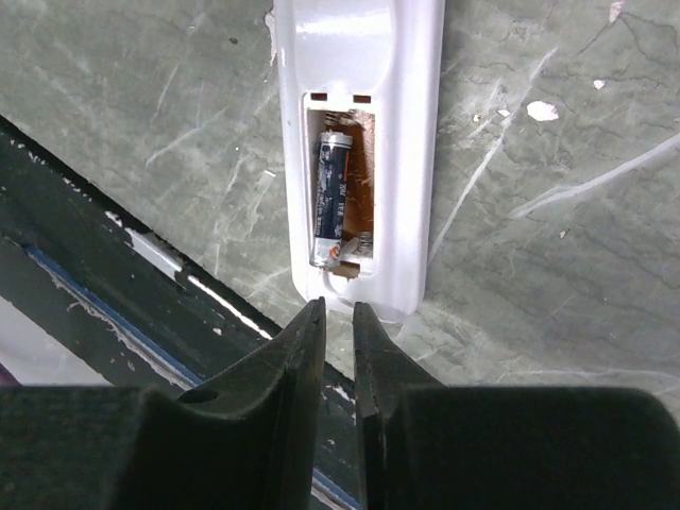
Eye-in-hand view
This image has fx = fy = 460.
Question: Depth estimate for the surface at (180, 349), please.
[a] 24.8 cm
[b] 53.0 cm
[c] 77.3 cm
[d] 36.3 cm
Answer: [a] 24.8 cm

Question: Depth estimate for the black base rail @ (56, 244), please.
[a] 56.1 cm
[b] 25.7 cm
Answer: [b] 25.7 cm

Question: Depth estimate for the surface at (0, 50), please.
[a] 21.4 cm
[b] 8.5 cm
[c] 13.5 cm
Answer: [a] 21.4 cm

